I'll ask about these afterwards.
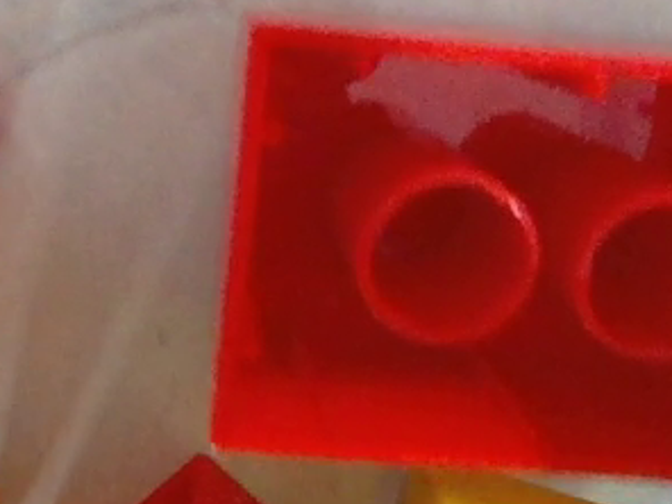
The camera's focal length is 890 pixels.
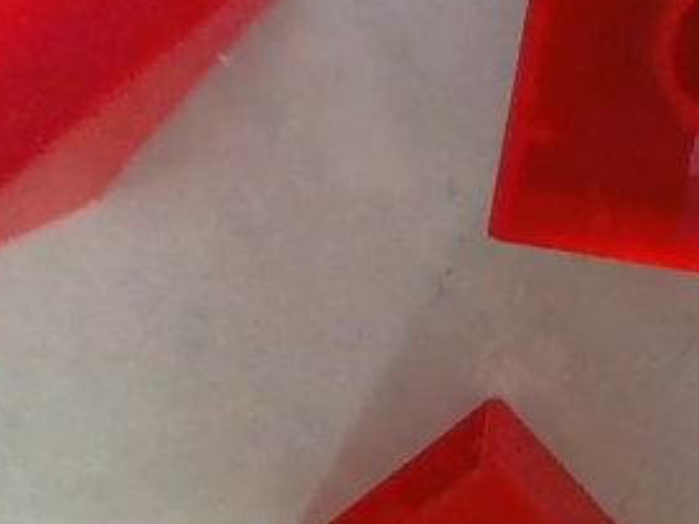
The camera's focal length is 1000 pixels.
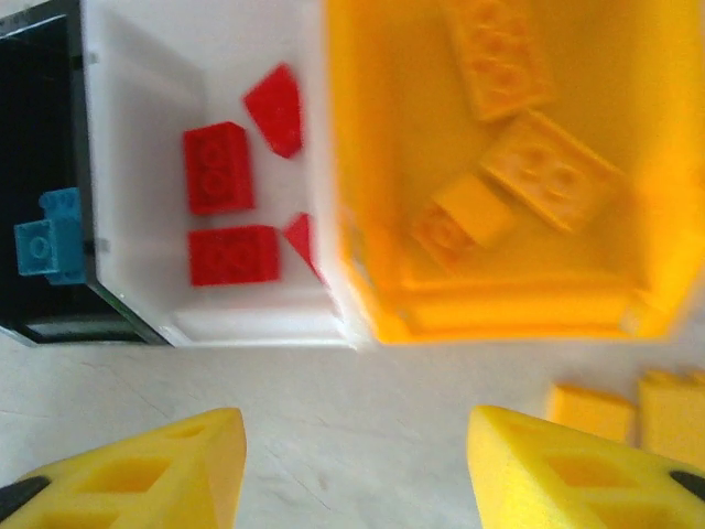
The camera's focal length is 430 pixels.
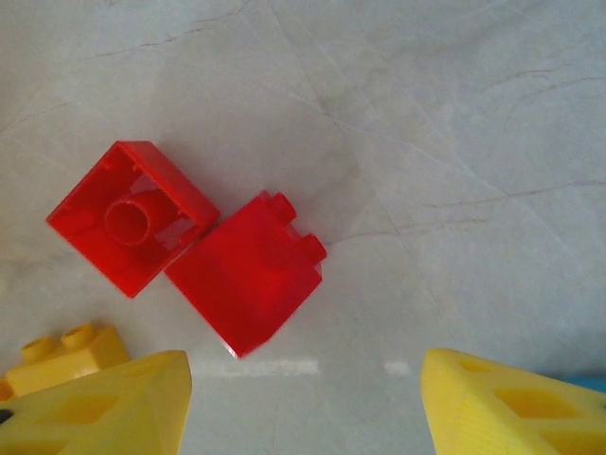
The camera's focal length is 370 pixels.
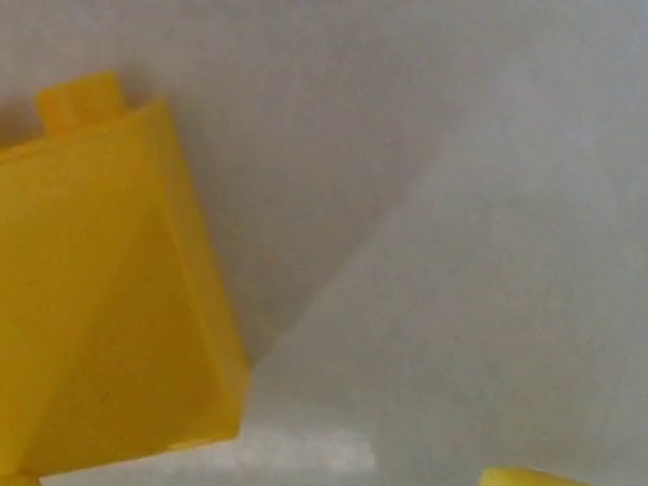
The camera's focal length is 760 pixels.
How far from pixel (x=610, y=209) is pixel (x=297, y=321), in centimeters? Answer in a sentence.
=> The real-world distance between pixel (x=297, y=321) and pixel (x=610, y=209) is approximately 4.0 centimeters.
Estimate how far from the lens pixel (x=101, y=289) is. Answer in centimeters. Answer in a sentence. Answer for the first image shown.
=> Seen from the camera, pixel (x=101, y=289) lies at a depth of 8.6 centimeters.
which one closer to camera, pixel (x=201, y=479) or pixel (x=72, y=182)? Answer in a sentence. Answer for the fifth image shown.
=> Between pixel (x=201, y=479) and pixel (x=72, y=182), the one that comes first in depth is pixel (x=72, y=182).
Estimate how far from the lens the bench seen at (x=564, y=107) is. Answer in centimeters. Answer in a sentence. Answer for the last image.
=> In camera coordinates, the bench seen at (x=564, y=107) has a depth of 9.0 centimeters.
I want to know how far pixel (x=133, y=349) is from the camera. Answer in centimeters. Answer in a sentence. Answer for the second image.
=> Along the camera's viewing axis, pixel (x=133, y=349) is 10.4 centimeters out.
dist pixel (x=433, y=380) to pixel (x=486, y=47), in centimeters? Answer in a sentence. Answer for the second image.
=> The vector from pixel (x=433, y=380) to pixel (x=486, y=47) has a length of 3.3 centimeters.
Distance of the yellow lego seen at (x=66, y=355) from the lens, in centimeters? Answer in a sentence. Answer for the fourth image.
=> Relative to the camera, the yellow lego seen at (x=66, y=355) sits at a depth of 12.0 centimeters.
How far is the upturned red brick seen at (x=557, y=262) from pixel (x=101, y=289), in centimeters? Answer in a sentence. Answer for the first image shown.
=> In the real scene, the upturned red brick seen at (x=557, y=262) and pixel (x=101, y=289) are separated by 4.2 centimeters, point to point.
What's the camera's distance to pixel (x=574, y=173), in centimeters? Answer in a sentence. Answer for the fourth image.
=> The distance between the camera and pixel (x=574, y=173) comes out to 11.7 centimeters.
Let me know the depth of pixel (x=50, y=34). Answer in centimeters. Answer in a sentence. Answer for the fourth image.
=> Relative to the camera, pixel (x=50, y=34) sits at a depth of 11.1 centimeters.
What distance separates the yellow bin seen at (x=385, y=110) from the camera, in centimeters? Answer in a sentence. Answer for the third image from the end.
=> The yellow bin seen at (x=385, y=110) sits 21.5 centimeters from the camera.
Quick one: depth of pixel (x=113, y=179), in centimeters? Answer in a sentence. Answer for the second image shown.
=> Pixel (x=113, y=179) has a depth from the camera of 9.8 centimeters.
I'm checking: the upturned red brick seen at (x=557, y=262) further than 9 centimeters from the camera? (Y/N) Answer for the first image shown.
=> N
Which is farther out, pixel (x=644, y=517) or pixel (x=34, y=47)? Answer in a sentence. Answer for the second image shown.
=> Seen from the camera, of pixel (x=644, y=517) and pixel (x=34, y=47) the further one is pixel (x=644, y=517).
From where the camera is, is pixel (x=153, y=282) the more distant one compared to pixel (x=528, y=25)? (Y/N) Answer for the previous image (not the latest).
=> Y
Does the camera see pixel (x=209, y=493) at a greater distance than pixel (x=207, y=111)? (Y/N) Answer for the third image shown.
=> N
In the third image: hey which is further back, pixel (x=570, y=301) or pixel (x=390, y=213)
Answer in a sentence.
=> Of pixel (x=570, y=301) and pixel (x=390, y=213), the one sitting further away is pixel (x=390, y=213).
